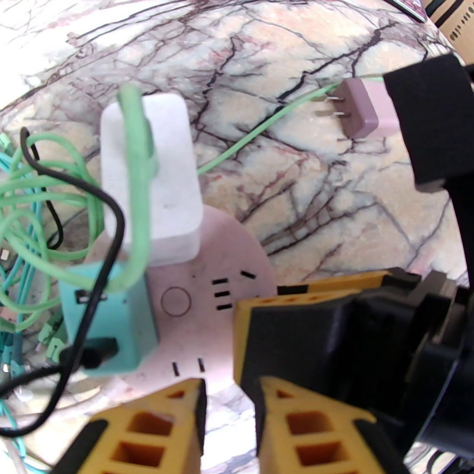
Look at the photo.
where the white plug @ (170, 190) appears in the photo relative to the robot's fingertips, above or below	above
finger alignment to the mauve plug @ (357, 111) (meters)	0.095 to the right / 0.069 up
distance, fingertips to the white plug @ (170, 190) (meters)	0.063
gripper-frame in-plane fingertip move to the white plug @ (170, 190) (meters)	0.014 to the left / 0.048 up
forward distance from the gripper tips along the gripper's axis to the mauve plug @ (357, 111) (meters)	0.143
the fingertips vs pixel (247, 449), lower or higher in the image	higher
